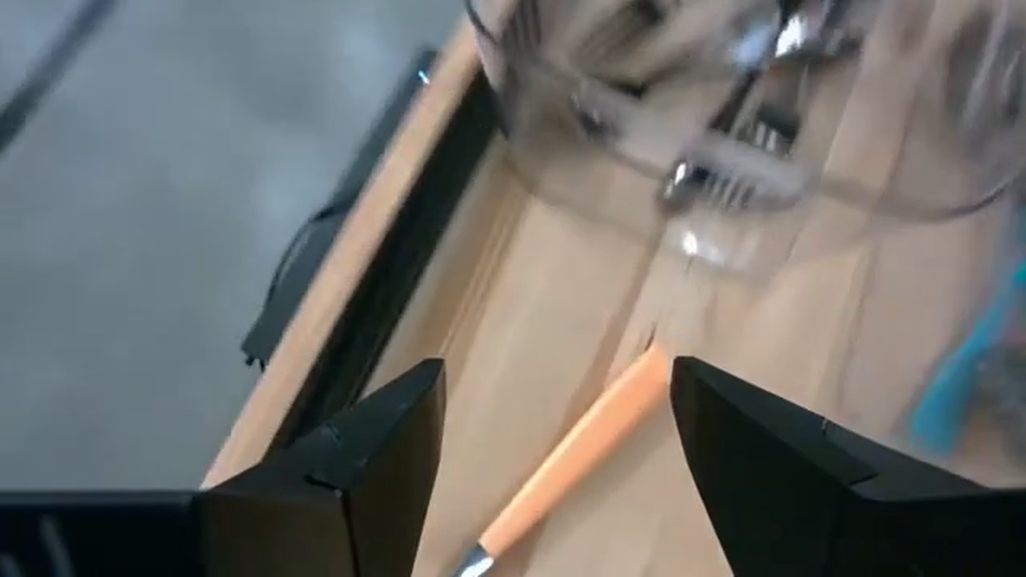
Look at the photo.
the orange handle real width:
1.7 centimeters
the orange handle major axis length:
11.4 centimeters
